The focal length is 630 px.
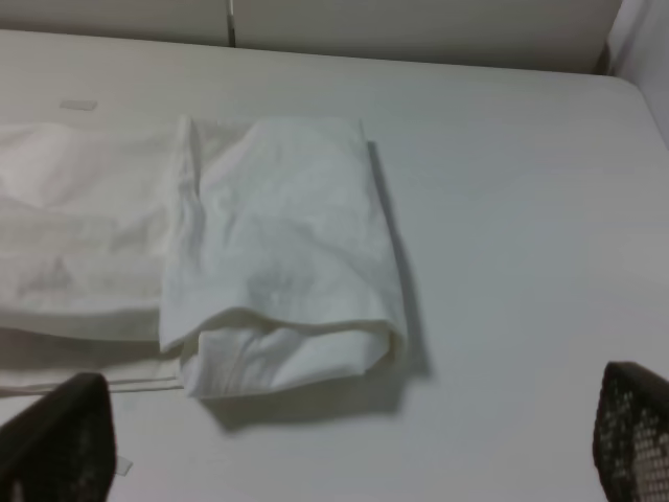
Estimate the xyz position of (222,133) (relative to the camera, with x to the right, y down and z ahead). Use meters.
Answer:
(-0.102, -0.105, 0.567)

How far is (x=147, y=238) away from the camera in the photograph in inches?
18.82

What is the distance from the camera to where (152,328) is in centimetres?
40.5

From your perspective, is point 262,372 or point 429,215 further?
point 429,215

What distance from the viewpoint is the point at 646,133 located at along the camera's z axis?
2.018 feet

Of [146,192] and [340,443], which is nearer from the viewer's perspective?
[340,443]

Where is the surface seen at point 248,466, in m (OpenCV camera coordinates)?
(-0.052, 0.126, 0.375)

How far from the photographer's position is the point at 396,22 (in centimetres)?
65.1

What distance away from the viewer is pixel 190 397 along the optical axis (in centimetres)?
40.1

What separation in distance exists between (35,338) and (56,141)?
0.196 metres

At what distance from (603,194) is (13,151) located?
49.9cm

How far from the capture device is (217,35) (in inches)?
26.09

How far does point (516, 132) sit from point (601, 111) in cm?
10.0

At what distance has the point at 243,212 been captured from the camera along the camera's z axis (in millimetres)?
499

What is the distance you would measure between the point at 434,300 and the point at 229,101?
28.2 centimetres

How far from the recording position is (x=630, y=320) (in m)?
0.466

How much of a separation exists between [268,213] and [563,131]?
0.302 metres

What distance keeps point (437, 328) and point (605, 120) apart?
12.45 inches

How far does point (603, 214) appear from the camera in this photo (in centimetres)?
53.7

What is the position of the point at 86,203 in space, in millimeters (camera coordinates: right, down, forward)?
(-195, -37, 499)
